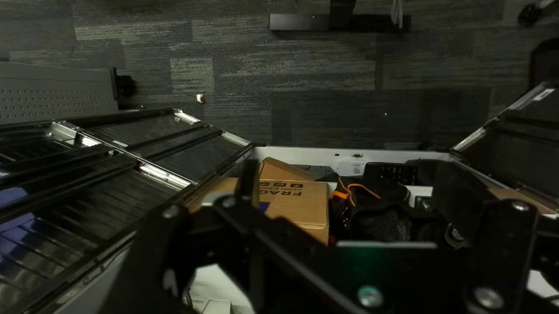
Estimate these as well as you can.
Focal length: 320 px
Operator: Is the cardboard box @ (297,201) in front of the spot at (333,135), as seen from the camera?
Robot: yes
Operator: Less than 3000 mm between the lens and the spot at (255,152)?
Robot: yes
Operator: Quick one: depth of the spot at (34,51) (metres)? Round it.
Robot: 1.67 m
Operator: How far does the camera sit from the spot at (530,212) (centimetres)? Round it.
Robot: 11 cm
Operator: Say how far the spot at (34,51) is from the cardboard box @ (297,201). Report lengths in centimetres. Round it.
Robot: 172 cm
